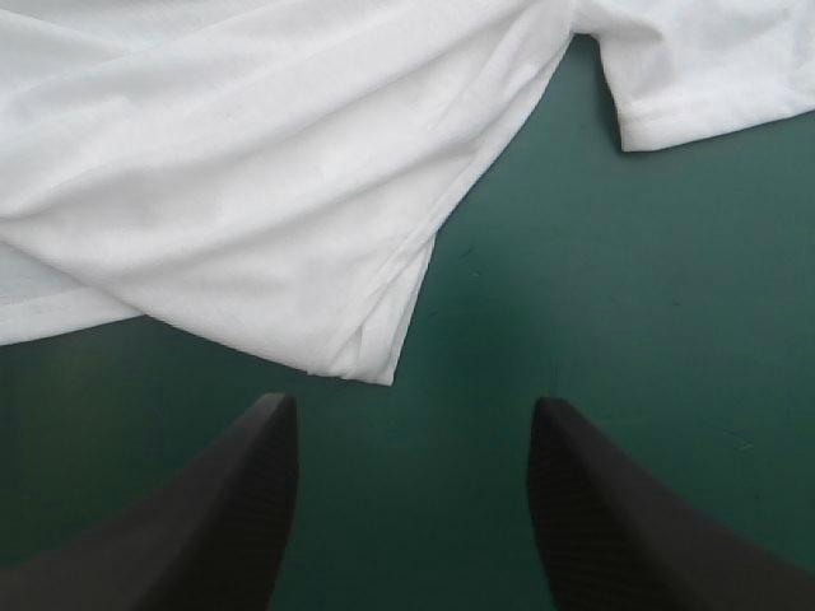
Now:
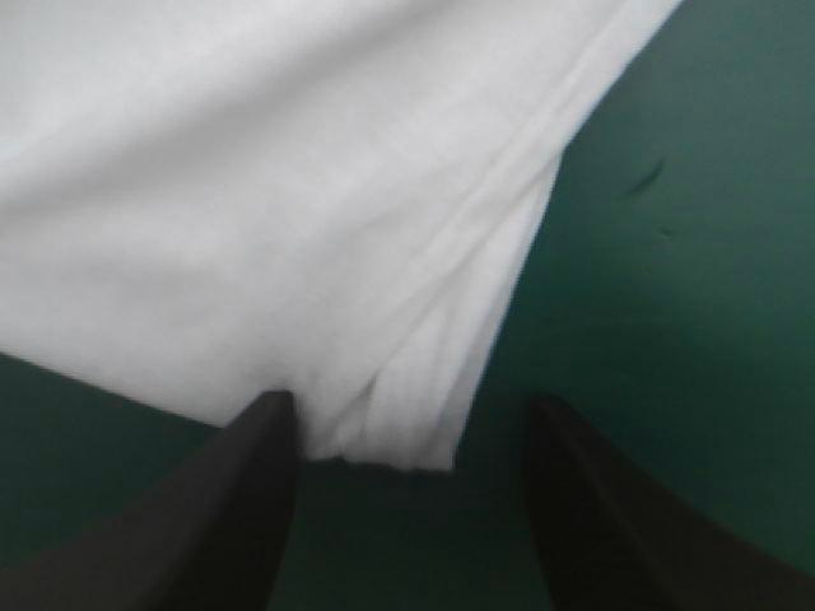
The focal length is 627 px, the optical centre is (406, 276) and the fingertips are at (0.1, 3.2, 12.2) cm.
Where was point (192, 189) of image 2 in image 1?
[284, 247]
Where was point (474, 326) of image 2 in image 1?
[402, 307]
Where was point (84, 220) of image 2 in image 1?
[236, 260]
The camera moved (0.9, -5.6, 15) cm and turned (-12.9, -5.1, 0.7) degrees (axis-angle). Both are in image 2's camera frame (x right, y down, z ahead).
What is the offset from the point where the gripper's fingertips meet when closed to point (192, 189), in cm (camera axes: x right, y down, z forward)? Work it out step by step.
Match in image 1: (284, 247)
Lens distortion: small
Corrected for the turn = (284, 247) rotated by (12.9, 5.1, -0.7) degrees = (337, 104)
Parallax in x = 337 − 192 = 145 px
Pixels from centre = 337 − 406 = -69 px
Depth = (focal length × move right − pixels from centre × move ahead) ÷ parallax = (627 × 0.9 − (-69) × 15) ÷ 145 = (564.3 − (-1035)) ÷ 145 = 1599.3 ÷ 145 = 11.0 cm
Right of the camera = (x − centre x) × depth ÷ focal length = (192 − 406) × 11.0 ÷ 627 = -3.8 cm
Down from the camera = (y − centre y) × depth ÷ focal length = (189 − 276) × 11.0 ÷ 627 = -1.5 cm
From the fingertips = (right, down, depth) − fingertips = (-3.8, -1.5, 11.0) − (0.1, 3.2, 12.2) = (-3.9, -4.7, -1.2) cm
Is that point where the fingertips would close? no
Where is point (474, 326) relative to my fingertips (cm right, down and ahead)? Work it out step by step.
Match in image 1: (402, 307)
Lens distortion: small
Corrected for the turn = (402, 307) rotated by (12.9, 5.1, -0.7) degrees = (458, 164)
Parallax in y = 164 − 326 = -162 px
Pixels from centre = 164 − 276 = -112 px
Depth = (focal length × move down − pixels from centre × move ahead) ÷ parallax = (627 × (-5.6) − (-112) × 15) ÷ (-162) = (-3511.2 − (-1680)) ÷ (-162) = -1831.2 ÷ (-162) = 11.3 cm
Right of the camera = (x − centre x) × depth ÷ focal length = (474 − 406) × 11.3 ÷ 627 = 1.2 cm
Down from the camera = (y − centre y) × depth ÷ focal length = (326 − 276) × 11.3 ÷ 627 = 0.9 cm
From the fingertips = (right, down, depth) − fingertips = (1.2, 0.9, 11.3) − (0.1, 3.2, 12.2) = (1.1, -2.3, -0.9) cm
Is that point where the fingertips would close? no
